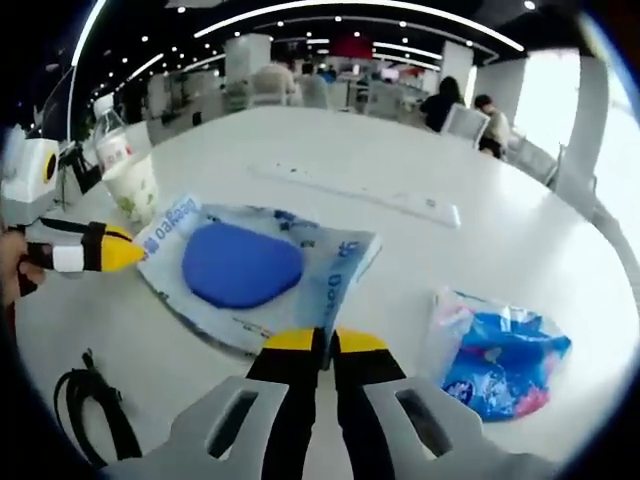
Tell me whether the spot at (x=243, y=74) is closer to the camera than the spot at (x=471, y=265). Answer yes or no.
No.
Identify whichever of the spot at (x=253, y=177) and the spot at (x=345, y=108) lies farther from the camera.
Given the spot at (x=253, y=177) and the spot at (x=345, y=108), the farther one from the lens is the spot at (x=345, y=108).
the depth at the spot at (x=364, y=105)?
The depth of the spot at (x=364, y=105) is 2.30 m.
